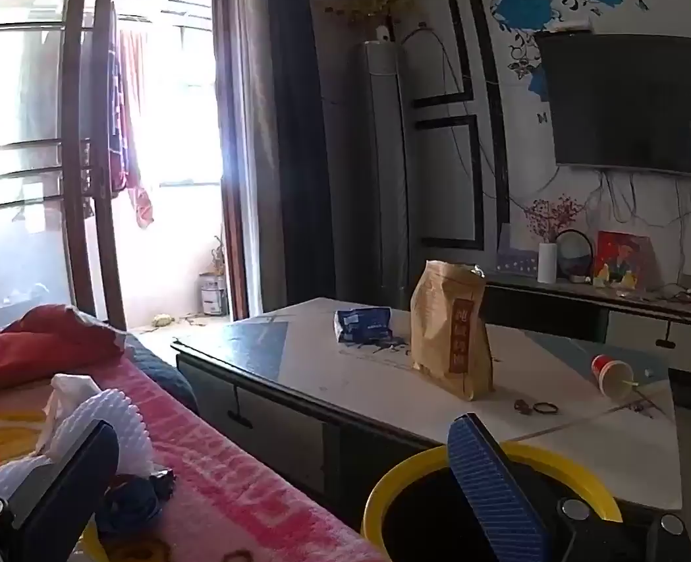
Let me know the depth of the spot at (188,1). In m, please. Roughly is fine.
2.1

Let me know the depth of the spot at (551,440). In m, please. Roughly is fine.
0.6

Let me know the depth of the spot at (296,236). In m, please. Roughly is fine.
2.1

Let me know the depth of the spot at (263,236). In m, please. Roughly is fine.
2.0

